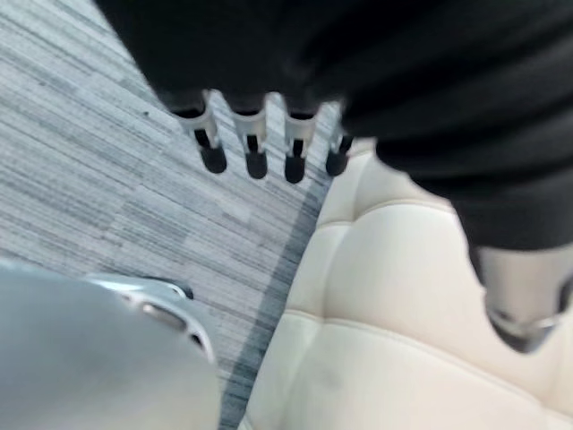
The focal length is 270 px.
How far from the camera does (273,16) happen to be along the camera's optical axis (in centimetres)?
7.1

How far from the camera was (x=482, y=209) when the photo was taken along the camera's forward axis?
0.087 m

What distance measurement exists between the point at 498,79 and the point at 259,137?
0.138m

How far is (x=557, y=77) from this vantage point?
2.33 inches

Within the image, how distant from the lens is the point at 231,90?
0.106m

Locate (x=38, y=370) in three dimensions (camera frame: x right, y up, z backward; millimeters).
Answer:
(-95, -54, -98)

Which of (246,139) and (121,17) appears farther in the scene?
(246,139)

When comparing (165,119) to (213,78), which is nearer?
(213,78)

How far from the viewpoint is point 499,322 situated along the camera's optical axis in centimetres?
13.9

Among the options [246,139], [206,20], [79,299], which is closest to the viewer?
[206,20]

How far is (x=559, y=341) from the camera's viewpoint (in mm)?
292

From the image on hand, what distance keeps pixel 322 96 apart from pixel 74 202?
544 millimetres

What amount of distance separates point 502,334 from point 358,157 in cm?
41.6

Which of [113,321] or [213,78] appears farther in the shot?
[113,321]

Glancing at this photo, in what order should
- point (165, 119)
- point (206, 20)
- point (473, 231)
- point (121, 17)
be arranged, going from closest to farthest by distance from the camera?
point (121, 17) < point (206, 20) < point (473, 231) < point (165, 119)

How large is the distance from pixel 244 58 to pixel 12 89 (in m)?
0.631

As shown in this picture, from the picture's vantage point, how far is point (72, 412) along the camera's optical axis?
0.103 metres

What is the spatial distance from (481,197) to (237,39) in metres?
0.089

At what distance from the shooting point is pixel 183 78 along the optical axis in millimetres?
97

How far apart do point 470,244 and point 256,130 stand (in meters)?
0.131

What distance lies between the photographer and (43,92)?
0.479m

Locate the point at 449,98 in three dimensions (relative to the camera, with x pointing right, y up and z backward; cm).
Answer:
(3.9, 3.1, -6.6)

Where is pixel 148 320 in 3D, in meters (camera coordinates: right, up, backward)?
(-0.089, -0.059, -0.165)
